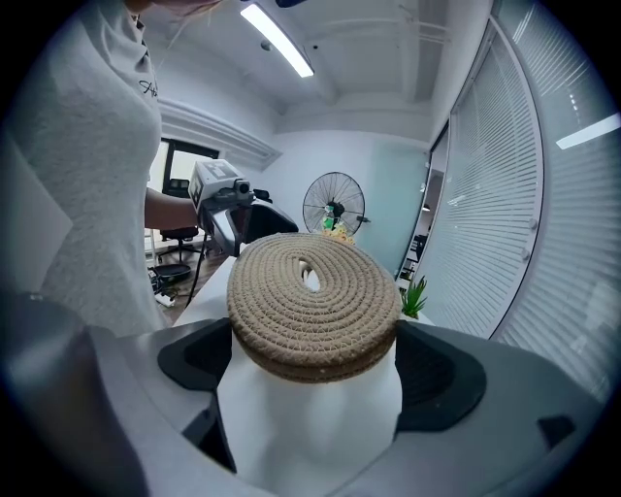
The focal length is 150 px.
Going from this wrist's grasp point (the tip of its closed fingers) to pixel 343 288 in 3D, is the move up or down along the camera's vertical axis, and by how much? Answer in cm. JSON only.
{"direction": "up", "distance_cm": 2.0}

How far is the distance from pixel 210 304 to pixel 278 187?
3.011 meters

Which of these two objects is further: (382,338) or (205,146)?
(205,146)

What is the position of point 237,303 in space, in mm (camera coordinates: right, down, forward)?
(-57, 42, 103)

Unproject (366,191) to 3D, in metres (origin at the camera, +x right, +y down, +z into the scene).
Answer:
(0.879, -0.912, 2.182)

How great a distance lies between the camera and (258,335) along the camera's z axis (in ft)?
0.289

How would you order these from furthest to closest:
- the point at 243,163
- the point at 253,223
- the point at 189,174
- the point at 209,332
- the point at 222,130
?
1. the point at 243,163
2. the point at 189,174
3. the point at 222,130
4. the point at 253,223
5. the point at 209,332

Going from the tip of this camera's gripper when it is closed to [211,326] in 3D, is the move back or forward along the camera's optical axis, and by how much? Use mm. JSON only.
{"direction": "back", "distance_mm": 26}

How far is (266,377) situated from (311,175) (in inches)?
111.18

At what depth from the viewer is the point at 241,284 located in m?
0.113

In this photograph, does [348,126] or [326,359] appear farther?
[348,126]

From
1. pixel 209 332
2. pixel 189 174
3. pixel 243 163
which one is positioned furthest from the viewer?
pixel 243 163

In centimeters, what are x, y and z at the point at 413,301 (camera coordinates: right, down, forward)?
(22.8, 11.7, 27.8)

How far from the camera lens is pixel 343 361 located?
0.251ft

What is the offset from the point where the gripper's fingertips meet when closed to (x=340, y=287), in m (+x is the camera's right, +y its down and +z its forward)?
(0.031, -0.021, 0.011)

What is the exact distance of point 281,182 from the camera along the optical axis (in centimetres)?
285.3

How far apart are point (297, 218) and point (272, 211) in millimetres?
2607

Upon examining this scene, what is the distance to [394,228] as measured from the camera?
2.112m

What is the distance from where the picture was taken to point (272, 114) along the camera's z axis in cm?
250.1

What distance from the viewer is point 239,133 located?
1912 millimetres

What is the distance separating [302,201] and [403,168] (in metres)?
1.813

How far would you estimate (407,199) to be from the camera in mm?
1934

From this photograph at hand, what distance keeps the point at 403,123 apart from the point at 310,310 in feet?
9.925

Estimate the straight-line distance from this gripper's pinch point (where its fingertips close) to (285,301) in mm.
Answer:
18

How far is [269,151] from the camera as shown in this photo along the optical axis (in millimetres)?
2707

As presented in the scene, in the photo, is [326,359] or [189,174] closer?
[326,359]
